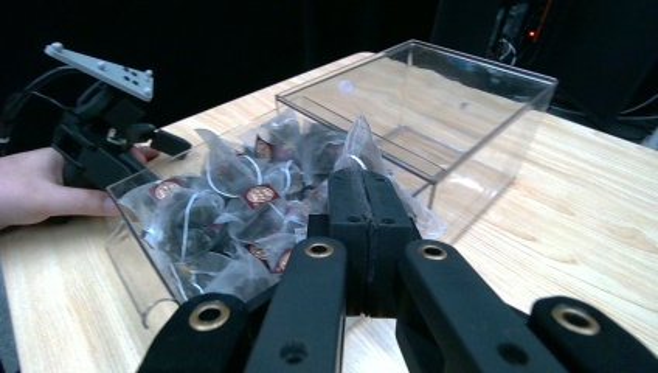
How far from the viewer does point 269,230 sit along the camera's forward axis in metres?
0.203

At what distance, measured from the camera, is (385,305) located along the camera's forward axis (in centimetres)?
8.5

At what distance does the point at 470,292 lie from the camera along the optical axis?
0.198ft

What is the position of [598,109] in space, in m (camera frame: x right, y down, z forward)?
(1.124, -0.319, 1.394)

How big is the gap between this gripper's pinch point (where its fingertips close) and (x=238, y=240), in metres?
0.113

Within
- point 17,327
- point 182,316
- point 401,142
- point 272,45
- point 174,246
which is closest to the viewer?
point 182,316

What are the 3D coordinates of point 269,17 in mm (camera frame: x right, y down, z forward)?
(-204, -580, 1158)

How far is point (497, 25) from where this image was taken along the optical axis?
1500 mm

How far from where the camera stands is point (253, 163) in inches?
8.96

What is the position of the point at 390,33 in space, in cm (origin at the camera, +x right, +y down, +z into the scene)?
(25.6, -63.2, 139.2)

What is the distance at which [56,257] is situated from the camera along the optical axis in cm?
29.5

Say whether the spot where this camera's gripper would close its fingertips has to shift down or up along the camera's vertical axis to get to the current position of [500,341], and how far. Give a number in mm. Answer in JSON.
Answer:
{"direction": "down", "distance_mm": 16}

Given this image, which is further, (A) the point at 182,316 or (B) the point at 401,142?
(B) the point at 401,142

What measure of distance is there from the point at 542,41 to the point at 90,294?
2.017m

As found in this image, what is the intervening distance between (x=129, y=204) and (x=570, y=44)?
1.867m

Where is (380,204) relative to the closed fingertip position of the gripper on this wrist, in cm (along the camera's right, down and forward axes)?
(0.6, -0.2, -2.0)

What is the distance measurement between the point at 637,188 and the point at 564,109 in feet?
5.296

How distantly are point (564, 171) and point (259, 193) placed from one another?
34.2 centimetres

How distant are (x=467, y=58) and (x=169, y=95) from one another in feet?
3.223

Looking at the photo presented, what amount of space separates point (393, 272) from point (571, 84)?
1855mm

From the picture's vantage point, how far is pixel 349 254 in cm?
8.4

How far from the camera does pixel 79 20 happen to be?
2.699ft

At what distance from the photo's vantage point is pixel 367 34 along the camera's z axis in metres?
1.367

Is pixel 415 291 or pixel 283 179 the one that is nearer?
pixel 415 291

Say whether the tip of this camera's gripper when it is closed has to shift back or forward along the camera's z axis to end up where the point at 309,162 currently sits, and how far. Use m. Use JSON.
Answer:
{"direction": "forward", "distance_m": 0.127}

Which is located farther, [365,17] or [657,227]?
[365,17]

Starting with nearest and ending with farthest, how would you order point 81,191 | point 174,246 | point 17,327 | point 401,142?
point 174,246
point 17,327
point 81,191
point 401,142
